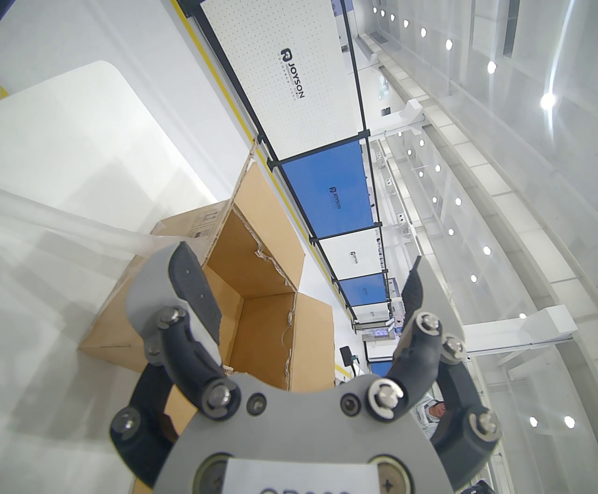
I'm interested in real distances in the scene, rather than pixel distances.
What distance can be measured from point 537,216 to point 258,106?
5.49 metres

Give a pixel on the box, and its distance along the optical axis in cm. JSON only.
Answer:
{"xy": [272, 323], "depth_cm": 53.7}

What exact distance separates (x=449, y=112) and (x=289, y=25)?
6.07 metres

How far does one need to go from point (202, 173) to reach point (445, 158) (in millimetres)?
6701

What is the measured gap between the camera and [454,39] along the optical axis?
4774 mm

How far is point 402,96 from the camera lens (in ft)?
21.38

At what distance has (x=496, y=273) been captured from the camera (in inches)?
193.52

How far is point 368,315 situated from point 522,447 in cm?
447.6

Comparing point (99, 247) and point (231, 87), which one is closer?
point (99, 247)

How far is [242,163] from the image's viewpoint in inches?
81.38

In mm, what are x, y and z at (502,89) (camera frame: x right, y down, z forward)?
(3939, -3136, 4038)

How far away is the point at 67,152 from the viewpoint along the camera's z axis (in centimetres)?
28.7

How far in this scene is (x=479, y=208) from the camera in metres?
5.23

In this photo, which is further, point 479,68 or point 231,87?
point 479,68

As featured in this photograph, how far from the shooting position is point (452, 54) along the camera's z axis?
5.02 metres

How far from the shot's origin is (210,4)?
155.1cm

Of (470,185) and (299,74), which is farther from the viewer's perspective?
(470,185)

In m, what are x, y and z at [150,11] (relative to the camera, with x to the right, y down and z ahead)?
(-0.955, -1.450, 1.231)
